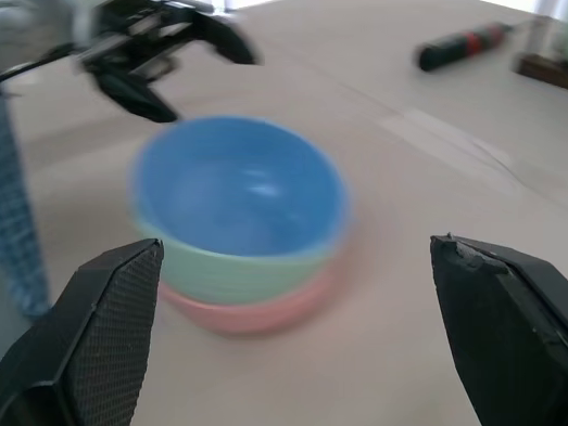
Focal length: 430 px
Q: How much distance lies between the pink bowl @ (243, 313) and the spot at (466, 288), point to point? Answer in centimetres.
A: 18.2 centimeters
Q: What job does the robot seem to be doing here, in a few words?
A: Stacking or unstacking bowls
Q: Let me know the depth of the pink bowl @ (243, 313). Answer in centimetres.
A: 25.1 centimeters
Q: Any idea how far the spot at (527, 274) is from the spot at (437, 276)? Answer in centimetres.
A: 2.9 centimeters
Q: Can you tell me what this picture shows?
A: A blurry close-up shows blue, green and pink bowls stacked on a pale tabletop, with dark gripper fingers at the edges and another black gripper behind.
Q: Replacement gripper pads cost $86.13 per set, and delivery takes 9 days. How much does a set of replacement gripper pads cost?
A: A set of replacement gripper pads costs $86.13.
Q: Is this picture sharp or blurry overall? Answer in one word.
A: Blurry
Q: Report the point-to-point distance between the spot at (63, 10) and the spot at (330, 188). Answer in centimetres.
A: 22.9 centimeters
